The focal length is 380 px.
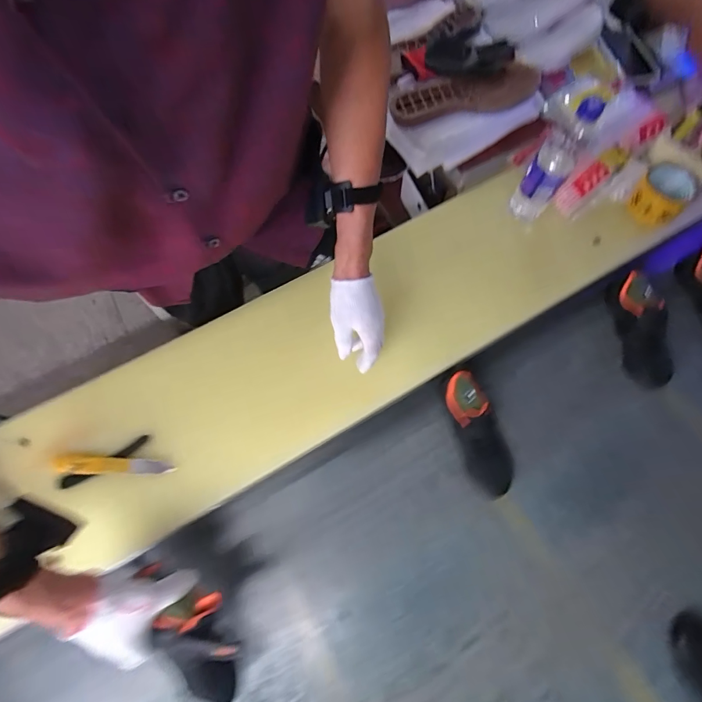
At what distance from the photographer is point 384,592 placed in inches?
22.38

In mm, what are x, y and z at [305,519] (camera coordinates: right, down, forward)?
(-73, 274, 629)

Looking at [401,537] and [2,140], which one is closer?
[2,140]

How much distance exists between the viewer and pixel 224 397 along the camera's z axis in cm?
71.1

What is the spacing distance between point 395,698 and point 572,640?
25.8 centimetres

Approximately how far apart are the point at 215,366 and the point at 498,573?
1.908 ft

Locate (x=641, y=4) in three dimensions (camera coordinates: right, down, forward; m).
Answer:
(0.795, -0.947, 0.977)

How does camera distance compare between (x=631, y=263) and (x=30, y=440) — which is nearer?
(x=30, y=440)

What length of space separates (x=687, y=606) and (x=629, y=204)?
0.64m

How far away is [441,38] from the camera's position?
73.3 centimetres

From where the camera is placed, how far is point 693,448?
1.910ft

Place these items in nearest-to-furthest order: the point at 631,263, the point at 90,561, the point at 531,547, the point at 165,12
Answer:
1. the point at 165,12
2. the point at 90,561
3. the point at 531,547
4. the point at 631,263

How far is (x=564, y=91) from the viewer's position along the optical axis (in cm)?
72.5

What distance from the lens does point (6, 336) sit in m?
1.37

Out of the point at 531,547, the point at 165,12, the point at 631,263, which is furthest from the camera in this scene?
the point at 631,263

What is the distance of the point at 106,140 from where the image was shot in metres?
0.21

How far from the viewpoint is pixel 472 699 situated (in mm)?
534

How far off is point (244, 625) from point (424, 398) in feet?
1.41

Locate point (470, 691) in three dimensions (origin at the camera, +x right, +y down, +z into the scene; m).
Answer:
(0.165, 0.468, 0.536)

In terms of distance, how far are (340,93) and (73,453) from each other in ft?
2.01

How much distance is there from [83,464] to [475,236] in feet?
2.46

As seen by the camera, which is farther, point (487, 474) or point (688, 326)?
point (688, 326)

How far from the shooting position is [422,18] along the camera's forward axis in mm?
830
